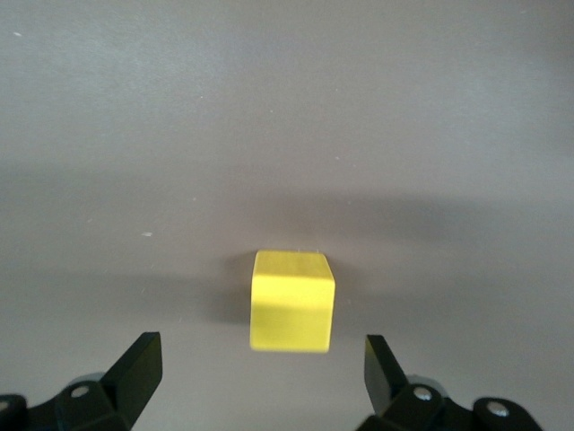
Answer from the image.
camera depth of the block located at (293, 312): 207 millimetres
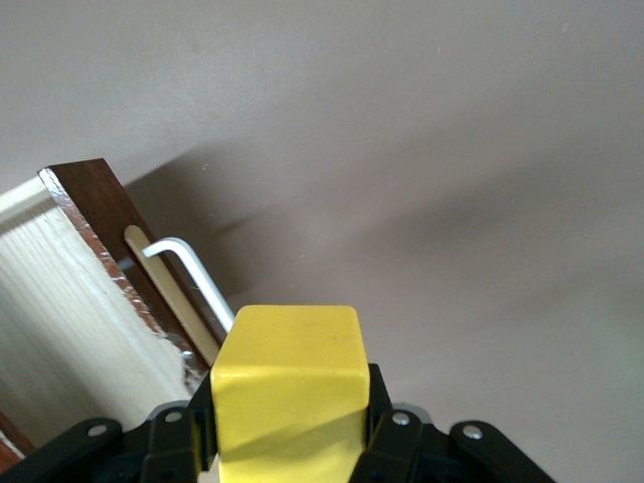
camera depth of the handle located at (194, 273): 315 millimetres
